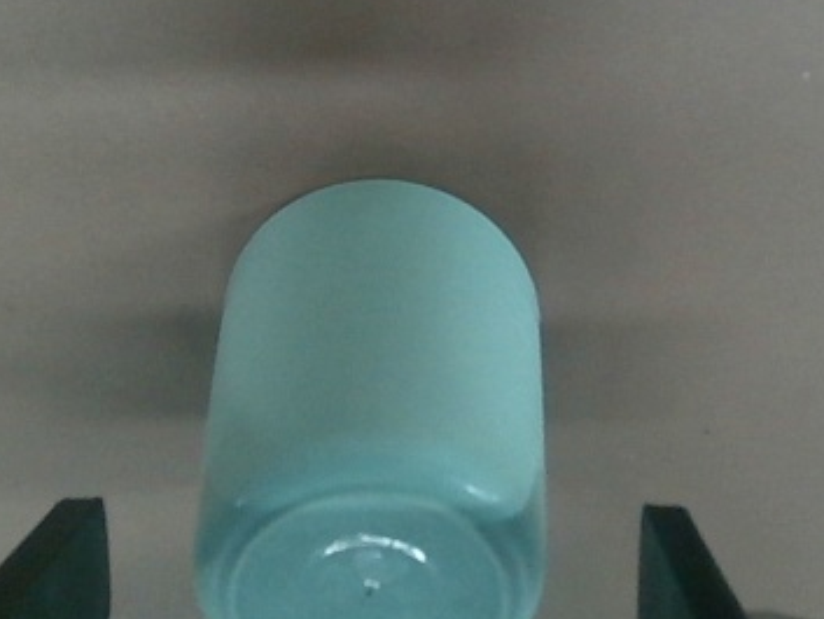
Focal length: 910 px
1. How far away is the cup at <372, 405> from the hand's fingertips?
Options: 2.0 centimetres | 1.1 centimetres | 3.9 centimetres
3.9 centimetres
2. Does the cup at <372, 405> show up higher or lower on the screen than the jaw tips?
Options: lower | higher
higher
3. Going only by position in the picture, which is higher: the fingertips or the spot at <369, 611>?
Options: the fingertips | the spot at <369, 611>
the fingertips
